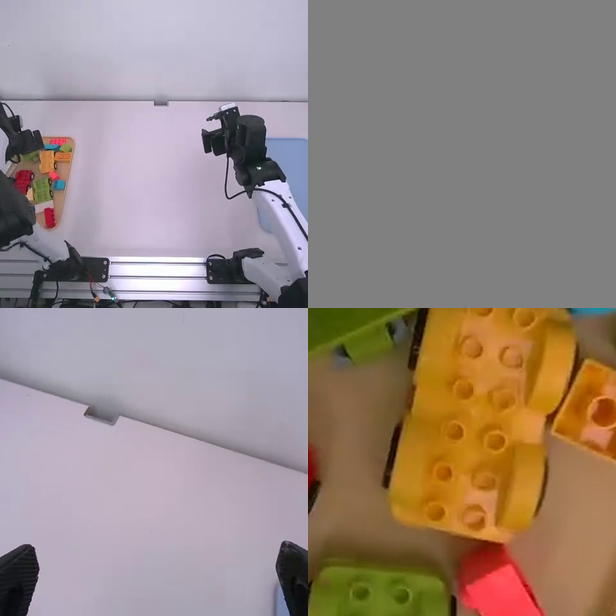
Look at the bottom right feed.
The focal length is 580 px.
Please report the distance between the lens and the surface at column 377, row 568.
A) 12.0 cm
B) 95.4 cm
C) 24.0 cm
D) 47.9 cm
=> C) 24.0 cm
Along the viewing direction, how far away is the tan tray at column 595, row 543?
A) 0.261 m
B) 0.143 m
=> A) 0.261 m
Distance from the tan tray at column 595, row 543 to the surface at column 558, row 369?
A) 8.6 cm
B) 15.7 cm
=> A) 8.6 cm
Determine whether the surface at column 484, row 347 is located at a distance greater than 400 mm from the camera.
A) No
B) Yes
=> A) No
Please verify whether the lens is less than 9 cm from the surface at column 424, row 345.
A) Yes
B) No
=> B) No
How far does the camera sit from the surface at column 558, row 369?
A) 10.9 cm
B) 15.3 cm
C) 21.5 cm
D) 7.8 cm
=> C) 21.5 cm
